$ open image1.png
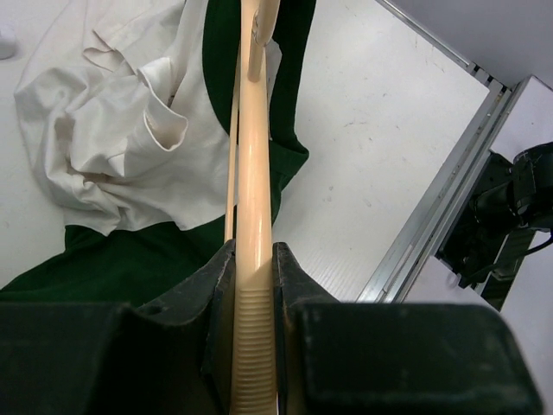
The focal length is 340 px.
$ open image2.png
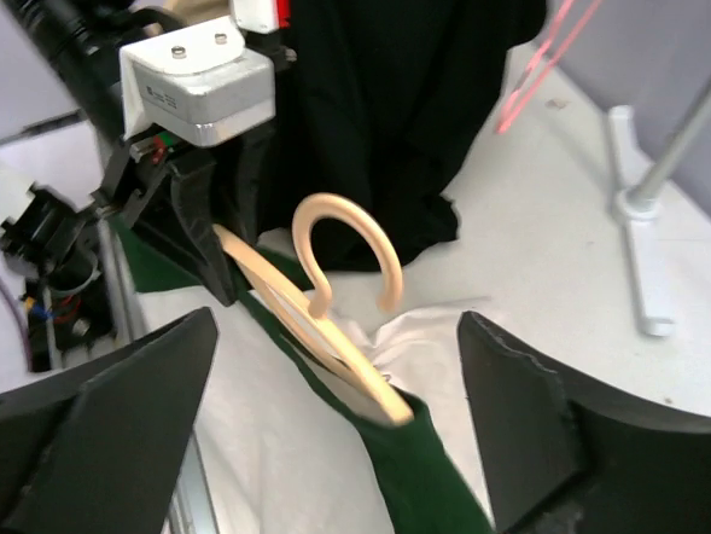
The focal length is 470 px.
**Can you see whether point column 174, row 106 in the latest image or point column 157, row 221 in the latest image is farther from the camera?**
point column 157, row 221 in the latest image

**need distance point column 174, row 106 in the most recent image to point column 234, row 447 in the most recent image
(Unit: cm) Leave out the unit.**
40.6

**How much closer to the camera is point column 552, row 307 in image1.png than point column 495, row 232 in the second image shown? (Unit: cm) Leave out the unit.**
16.5

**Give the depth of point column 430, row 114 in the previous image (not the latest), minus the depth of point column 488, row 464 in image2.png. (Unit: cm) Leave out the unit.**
39.1

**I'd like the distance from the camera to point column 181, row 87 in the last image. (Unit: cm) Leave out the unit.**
17.1

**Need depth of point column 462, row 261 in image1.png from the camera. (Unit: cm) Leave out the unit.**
44.5

